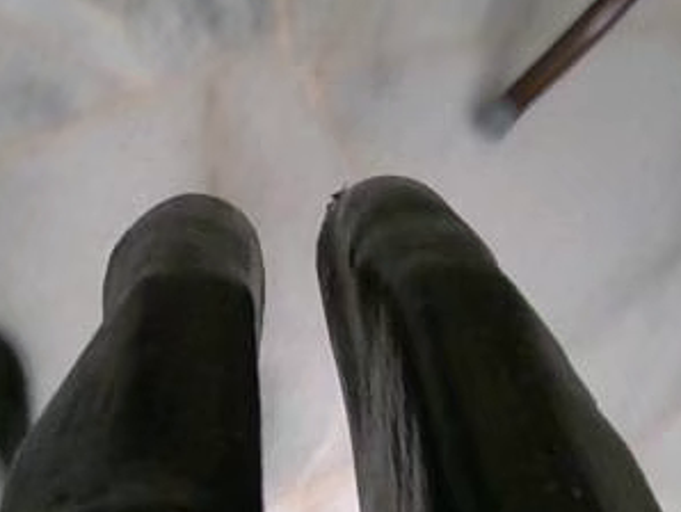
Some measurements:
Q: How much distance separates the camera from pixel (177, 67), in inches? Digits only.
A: 24.6
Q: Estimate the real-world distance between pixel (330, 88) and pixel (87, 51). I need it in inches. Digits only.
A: 6.6
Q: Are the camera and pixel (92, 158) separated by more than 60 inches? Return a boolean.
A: False
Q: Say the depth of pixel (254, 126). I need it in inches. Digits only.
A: 25.2
